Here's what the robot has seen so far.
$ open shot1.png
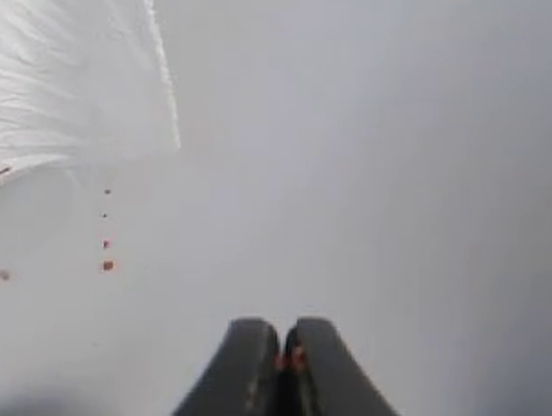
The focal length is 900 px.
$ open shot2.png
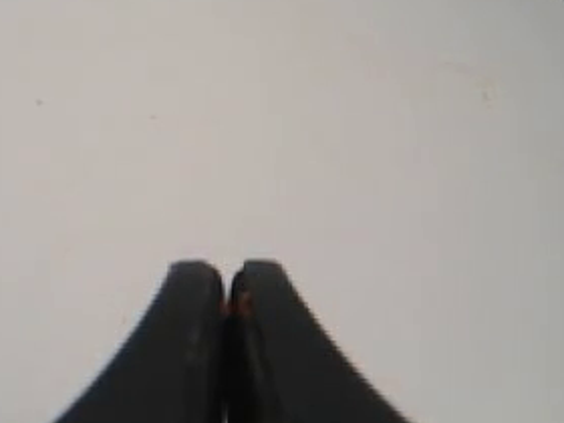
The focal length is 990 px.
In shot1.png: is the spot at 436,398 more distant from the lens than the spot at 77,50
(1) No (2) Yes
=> (2)
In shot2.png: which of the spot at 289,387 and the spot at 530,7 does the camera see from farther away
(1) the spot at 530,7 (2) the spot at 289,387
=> (1)
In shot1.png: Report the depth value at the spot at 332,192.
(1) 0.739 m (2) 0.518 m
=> (1)
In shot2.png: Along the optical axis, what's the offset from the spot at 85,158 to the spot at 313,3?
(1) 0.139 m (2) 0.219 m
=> (1)
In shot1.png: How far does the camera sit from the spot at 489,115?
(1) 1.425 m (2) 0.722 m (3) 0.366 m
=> (2)
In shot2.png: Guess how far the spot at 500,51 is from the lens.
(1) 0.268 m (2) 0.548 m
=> (2)
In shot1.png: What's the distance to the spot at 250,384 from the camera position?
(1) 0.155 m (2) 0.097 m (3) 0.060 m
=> (2)
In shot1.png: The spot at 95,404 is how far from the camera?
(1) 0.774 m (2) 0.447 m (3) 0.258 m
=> (1)
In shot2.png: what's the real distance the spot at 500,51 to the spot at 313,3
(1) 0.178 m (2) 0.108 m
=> (2)
